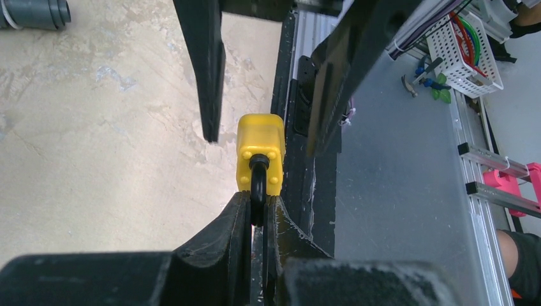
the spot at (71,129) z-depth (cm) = 38.0
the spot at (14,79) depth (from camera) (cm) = 37.3
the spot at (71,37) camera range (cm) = 42.6
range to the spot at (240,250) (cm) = 7.5
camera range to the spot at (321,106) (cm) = 16.3
